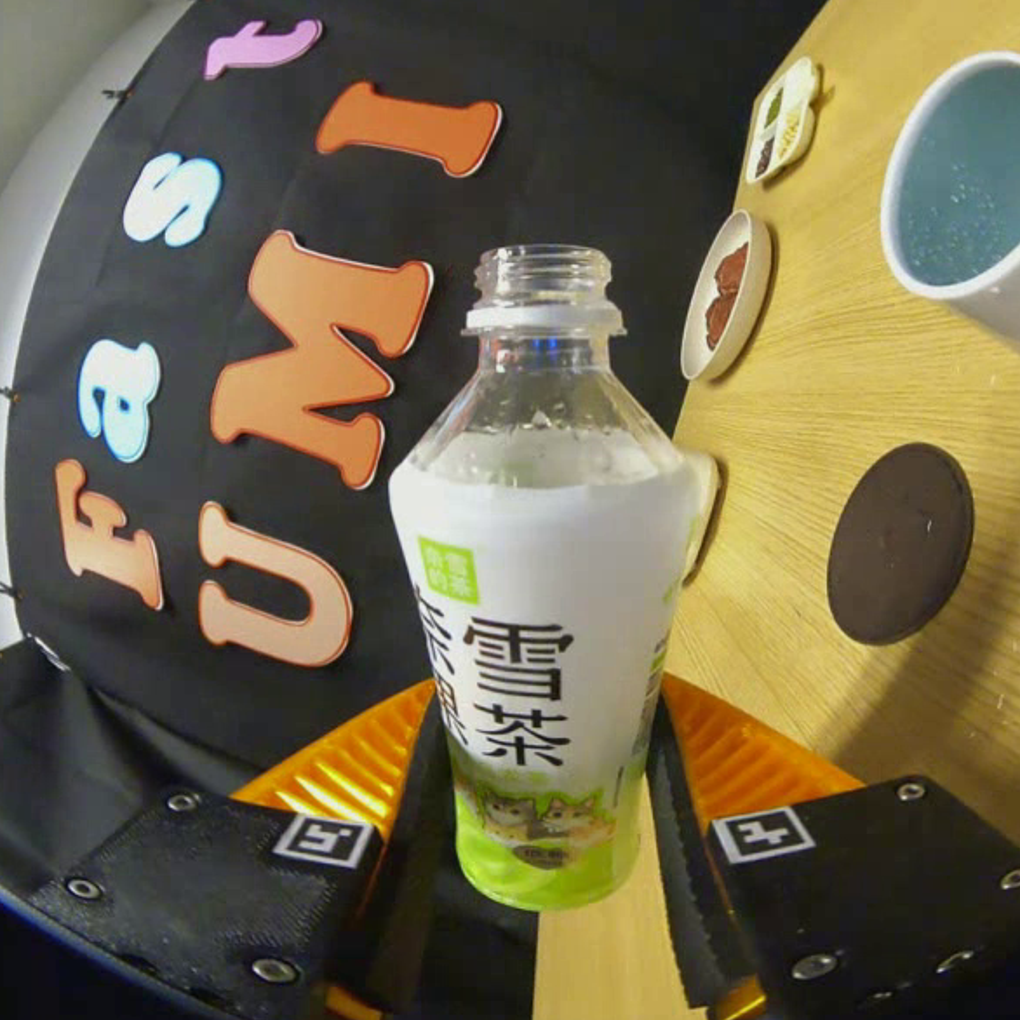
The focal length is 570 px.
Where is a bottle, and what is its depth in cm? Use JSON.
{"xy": [543, 491], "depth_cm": 8.6}
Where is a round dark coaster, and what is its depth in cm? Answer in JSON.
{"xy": [900, 549], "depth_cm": 19.5}
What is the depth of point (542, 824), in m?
0.106
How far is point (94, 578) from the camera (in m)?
0.832
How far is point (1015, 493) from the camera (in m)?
0.142
